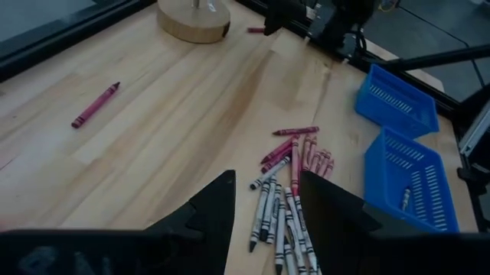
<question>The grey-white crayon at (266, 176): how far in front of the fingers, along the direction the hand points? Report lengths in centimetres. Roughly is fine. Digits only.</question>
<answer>21</answer>
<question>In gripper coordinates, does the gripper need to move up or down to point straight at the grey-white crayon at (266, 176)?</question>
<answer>down</answer>
